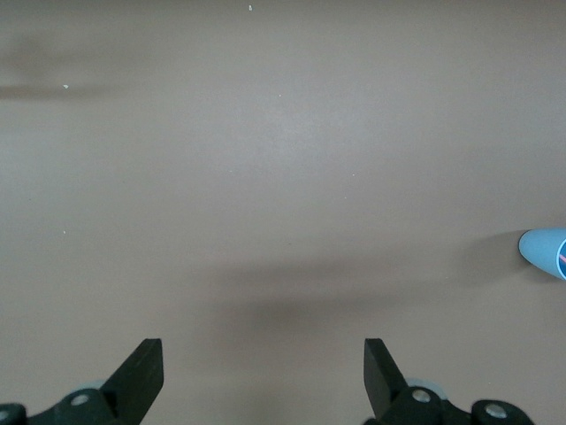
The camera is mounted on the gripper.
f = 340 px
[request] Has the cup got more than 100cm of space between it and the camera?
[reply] no
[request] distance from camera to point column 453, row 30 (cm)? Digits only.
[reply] 53
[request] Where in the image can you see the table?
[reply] column 263, row 363
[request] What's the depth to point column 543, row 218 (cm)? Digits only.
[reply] 55
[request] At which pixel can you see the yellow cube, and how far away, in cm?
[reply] can't see any yellow cube
